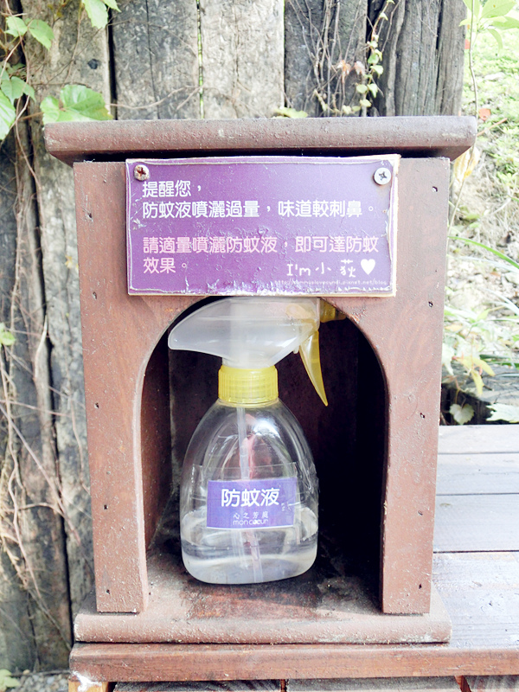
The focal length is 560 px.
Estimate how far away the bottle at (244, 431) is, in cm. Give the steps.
Edges: (242, 297), (261, 583)
Actual span ≈ 18.8 cm
Span in the image = √((261 − 242)² + (583 − 297)²) = 287 px
Distance from the camera = focal length × actual span ÷ span in the image = 560 × 18.8 ÷ 287 = 36.7 cm
